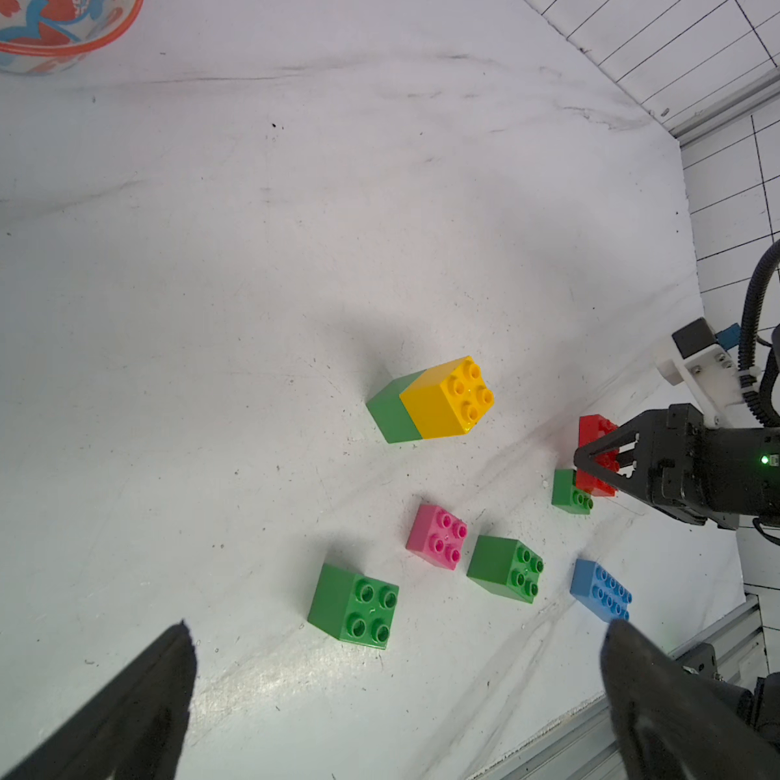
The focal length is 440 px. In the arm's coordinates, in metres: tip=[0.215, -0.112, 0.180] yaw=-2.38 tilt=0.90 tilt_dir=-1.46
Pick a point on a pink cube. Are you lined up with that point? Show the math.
Pink cube: pixel (439, 532)
Going straight down, the gripper lands at: (186, 554)
Error right in the picture: about 0.156 m
Error up in the picture: about 0.004 m
Picture right, in the arm's axes = (cos(yaw), sin(yaw)) = (cos(-2.38), sin(-2.38)) = (-0.724, -0.690)
Picture up, in the arm's axes = (-sin(yaw), cos(yaw)) = (0.690, -0.724)
Move = error right * picture right + error up * picture up = 0.156 * (-0.724, -0.690) + 0.004 * (0.690, -0.724) = (-0.110, -0.111) m
New position = tip + move = (0.215, -0.112) + (-0.110, -0.111) = (0.105, -0.223) m
Length of the move = sqrt((-0.110)^2 + (-0.111)^2) = 0.156 m
Lined up (within 0.02 m)? 0.156 >= 0.02, so no
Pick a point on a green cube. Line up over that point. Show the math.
Green cube: pixel (352, 605)
Going straight down, the gripper lands at: (186, 554)
Error right in the picture: about 0.076 m
Error up in the picture: about -0.026 m
Picture right, in the arm's axes = (cos(yaw), sin(yaw)) = (cos(-2.38), sin(-2.38)) = (-0.724, -0.690)
Picture up, in the arm's axes = (-sin(yaw), cos(yaw)) = (0.690, -0.724)
Move = error right * picture right + error up * picture up = 0.076 * (-0.724, -0.690) + (-0.026) * (0.690, -0.724) = (-0.073, -0.034) m
New position = tip + move = (0.215, -0.112) + (-0.073, -0.034) = (0.142, -0.146) m
Length of the move = sqrt((-0.073)^2 + (-0.034)^2) = 0.081 m
Lined up before moving (within 0.02 m)? 0.081 >= 0.02, so no
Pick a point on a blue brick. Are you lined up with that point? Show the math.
Blue brick: pixel (599, 591)
Going straight down, the gripper lands at: (186, 554)
Error right in the picture: about 0.346 m
Error up in the picture: about -0.054 m
Picture right, in the arm's axes = (cos(yaw), sin(yaw)) = (cos(-2.38), sin(-2.38)) = (-0.724, -0.690)
Picture up, in the arm's axes = (-sin(yaw), cos(yaw)) = (0.690, -0.724)
Move = error right * picture right + error up * picture up = 0.346 * (-0.724, -0.690) + (-0.054) * (0.690, -0.724) = (-0.288, -0.200) m
New position = tip + move = (0.215, -0.112) + (-0.288, -0.200) = (-0.073, -0.312) m
Length of the move = sqrt((-0.288)^2 + (-0.200)^2) = 0.351 m
Lined up (within 0.02 m)? 0.351 >= 0.02, so no
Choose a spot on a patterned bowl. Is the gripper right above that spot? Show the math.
Patterned bowl: pixel (14, 36)
Going straight down, the gripper lands at: (186, 554)
Error right in the picture: about -0.097 m
Error up in the picture: about 0.222 m
Picture right, in the arm's axes = (cos(yaw), sin(yaw)) = (cos(-2.38), sin(-2.38)) = (-0.724, -0.690)
Picture up, in the arm's axes = (-sin(yaw), cos(yaw)) = (0.690, -0.724)
Move = error right * picture right + error up * picture up = -0.097 * (-0.724, -0.690) + 0.222 * (0.690, -0.724) = (0.223, -0.094) m
New position = tip + move = (0.215, -0.112) + (0.223, -0.094) = (0.438, -0.206) m
Length of the move = sqrt(0.223^2 + (-0.094)^2) = 0.242 m
Lined up (within 0.02 m)? 0.242 >= 0.02, so no
